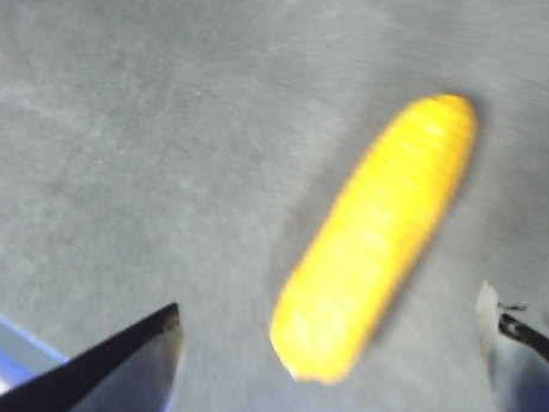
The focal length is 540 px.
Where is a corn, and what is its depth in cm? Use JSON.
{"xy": [377, 238], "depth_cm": 22.4}
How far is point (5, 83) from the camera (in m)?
0.312
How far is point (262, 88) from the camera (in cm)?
27.3
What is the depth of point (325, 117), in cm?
26.4
